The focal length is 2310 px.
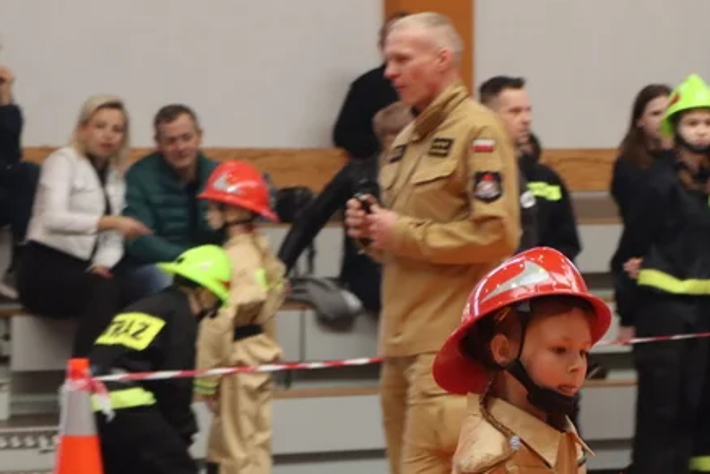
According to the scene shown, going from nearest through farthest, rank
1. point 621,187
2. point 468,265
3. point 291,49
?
1. point 468,265
2. point 621,187
3. point 291,49

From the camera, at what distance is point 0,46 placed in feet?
51.9

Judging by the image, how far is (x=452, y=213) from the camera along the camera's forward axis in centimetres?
771

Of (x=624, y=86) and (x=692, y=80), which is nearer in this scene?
(x=692, y=80)

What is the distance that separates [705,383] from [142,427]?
3212 millimetres

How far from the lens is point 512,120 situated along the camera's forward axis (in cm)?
1138

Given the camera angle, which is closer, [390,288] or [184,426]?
[390,288]

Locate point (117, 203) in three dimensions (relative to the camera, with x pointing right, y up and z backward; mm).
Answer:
(-1383, 193, -13695)

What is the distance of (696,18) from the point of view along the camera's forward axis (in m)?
18.1

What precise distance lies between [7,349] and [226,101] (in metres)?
3.10

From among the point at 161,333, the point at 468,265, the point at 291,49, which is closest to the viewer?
the point at 468,265

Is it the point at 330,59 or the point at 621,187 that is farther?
the point at 330,59

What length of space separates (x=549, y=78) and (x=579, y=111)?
1.20 ft

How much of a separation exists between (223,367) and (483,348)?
6843 mm

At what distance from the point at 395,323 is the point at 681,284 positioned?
14.8 feet

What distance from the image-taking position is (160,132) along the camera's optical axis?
13574 mm

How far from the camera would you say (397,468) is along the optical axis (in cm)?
759

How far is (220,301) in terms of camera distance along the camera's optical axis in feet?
36.7

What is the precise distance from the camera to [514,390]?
187 inches

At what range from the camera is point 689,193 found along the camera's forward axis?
11.9 m

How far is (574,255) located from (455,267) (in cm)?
580

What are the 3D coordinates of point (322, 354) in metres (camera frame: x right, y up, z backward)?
(-0.20, -0.74, -14.51)

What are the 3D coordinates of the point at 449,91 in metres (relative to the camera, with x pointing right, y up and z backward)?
(0.31, 0.48, -7.67)
